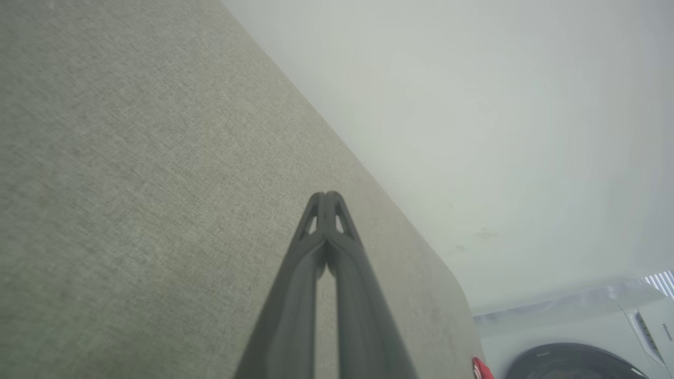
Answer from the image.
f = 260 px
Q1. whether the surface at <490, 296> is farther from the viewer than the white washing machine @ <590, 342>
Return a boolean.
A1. true

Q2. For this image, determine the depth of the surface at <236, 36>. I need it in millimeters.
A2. 339 millimeters

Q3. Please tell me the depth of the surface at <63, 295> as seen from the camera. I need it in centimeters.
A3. 10.9 centimeters

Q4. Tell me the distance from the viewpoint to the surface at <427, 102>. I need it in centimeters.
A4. 58.7 centimeters

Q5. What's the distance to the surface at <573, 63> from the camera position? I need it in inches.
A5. 19.8 inches

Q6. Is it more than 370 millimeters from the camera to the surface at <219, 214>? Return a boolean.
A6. false

